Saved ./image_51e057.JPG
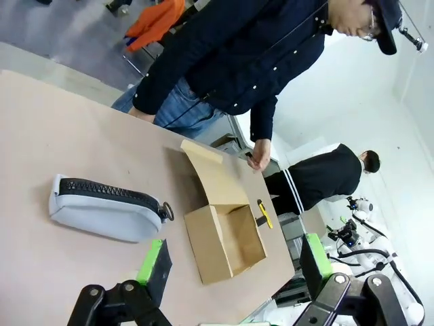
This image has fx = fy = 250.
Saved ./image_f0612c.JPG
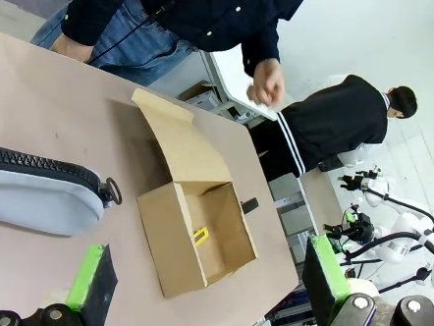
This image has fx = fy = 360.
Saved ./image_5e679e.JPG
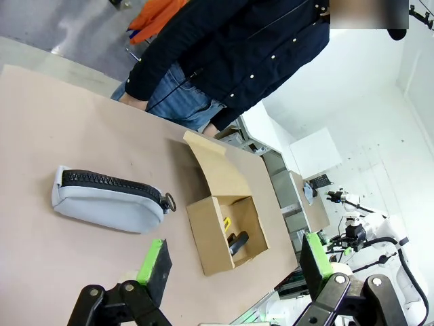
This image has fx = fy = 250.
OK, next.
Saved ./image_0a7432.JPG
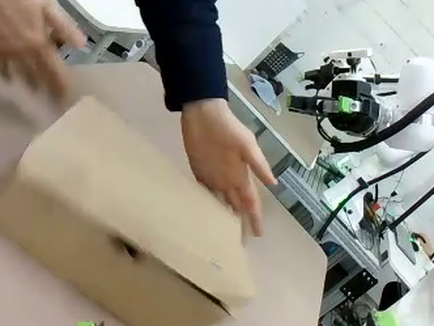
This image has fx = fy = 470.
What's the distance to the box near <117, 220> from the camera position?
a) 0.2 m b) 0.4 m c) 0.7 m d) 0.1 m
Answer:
b
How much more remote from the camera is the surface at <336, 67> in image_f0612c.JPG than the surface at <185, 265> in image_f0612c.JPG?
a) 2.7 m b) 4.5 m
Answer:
a
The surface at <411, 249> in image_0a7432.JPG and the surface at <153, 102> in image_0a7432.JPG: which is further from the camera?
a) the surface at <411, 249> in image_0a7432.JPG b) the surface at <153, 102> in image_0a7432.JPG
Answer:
a
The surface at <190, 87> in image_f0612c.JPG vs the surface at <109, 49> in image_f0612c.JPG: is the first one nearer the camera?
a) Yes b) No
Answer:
b
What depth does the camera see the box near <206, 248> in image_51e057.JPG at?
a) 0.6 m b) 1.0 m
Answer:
a
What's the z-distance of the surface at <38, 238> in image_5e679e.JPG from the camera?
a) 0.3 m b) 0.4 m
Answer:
a
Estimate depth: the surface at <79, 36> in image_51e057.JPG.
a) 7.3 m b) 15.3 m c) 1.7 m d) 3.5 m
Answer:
c
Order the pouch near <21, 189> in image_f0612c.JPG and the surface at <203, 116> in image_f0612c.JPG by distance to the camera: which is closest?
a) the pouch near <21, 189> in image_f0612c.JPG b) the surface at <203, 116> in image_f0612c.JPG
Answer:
a
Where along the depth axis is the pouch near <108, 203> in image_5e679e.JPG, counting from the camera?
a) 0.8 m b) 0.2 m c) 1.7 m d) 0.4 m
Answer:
d
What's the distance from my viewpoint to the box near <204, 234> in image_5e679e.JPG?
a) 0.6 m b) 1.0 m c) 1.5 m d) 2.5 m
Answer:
a
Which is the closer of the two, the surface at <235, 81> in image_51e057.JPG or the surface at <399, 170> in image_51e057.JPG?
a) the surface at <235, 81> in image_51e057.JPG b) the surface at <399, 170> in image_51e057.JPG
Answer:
a
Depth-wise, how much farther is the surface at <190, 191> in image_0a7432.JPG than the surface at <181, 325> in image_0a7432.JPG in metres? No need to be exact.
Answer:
0.1 m
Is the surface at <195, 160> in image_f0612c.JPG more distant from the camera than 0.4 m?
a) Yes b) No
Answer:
a
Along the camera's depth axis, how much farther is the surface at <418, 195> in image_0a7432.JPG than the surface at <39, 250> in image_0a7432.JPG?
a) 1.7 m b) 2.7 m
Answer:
b
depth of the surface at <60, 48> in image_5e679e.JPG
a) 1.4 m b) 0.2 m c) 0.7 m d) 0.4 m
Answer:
a
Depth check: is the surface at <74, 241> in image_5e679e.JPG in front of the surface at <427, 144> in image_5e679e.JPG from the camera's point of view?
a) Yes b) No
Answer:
a
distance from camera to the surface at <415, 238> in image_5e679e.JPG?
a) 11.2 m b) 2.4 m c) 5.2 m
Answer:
b
